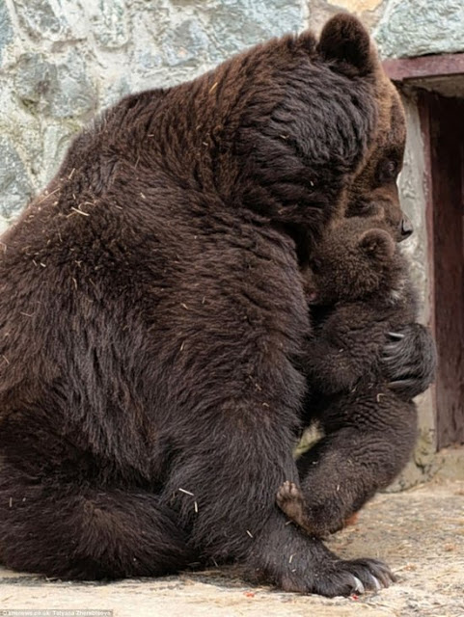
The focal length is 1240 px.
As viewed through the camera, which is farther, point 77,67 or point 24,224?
point 77,67

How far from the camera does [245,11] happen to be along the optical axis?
6.69 metres

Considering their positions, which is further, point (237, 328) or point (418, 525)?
point (418, 525)

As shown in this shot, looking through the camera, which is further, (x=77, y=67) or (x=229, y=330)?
(x=77, y=67)

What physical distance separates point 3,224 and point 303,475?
256 cm

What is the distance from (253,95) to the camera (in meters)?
4.74

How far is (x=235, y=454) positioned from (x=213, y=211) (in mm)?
916

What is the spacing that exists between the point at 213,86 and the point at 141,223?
2.07 feet

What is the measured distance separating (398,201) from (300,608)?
6.68ft

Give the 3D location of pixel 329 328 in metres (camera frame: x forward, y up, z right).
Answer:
(4.80, -0.08, 0.38)

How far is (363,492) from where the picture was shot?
4.61 meters

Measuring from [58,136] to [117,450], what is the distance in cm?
252

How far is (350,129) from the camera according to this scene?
485 cm

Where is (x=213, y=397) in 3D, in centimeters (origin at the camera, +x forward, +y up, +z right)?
(445, -32, -7)

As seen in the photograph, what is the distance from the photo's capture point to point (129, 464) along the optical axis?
4.65 metres

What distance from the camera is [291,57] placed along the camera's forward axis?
4.86 metres

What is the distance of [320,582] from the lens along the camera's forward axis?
4.38 meters

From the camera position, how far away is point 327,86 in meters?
4.85

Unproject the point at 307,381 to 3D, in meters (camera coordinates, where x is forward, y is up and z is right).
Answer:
(4.79, -0.28, 0.29)

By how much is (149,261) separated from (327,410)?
939 mm

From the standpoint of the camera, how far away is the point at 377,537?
18.4 ft
